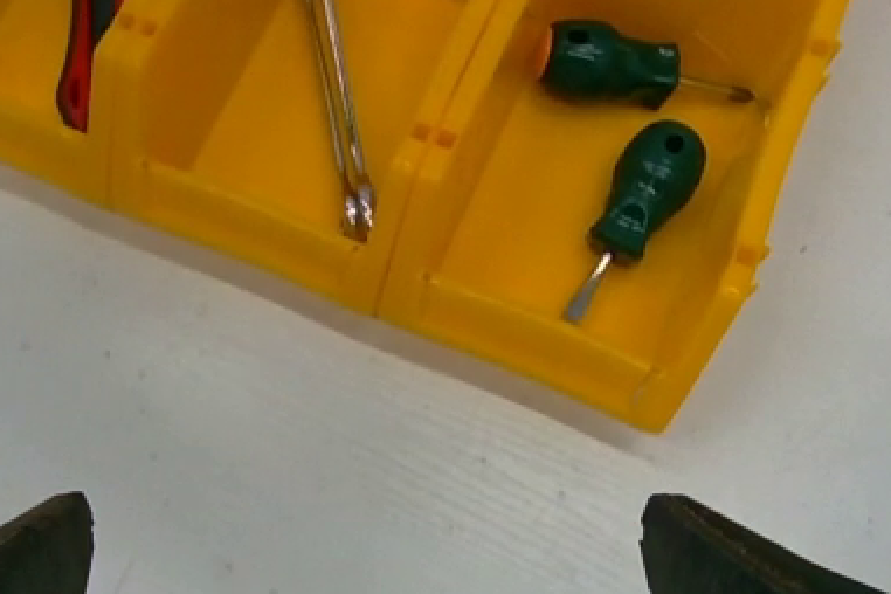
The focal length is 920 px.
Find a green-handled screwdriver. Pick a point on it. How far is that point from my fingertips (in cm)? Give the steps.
Where the fingertips would meet: at (361, 523), depth ≈ 14.9 cm
Green-handled screwdriver: at (588, 61), depth ≈ 38.3 cm
Ahead = object depth - fingertip depth = 38.3 - 14.9 = 23.4 cm
Right of the fingertips ≈ 9.1 cm
Down from the fingertips ≈ -15.5 cm
Distance = √(ahead² + right² + down²) = √(23.4² + 9.1² + (-15.5)²) = 29.5 cm
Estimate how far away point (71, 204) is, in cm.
41.2
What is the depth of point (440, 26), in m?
0.42
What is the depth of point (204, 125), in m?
0.40
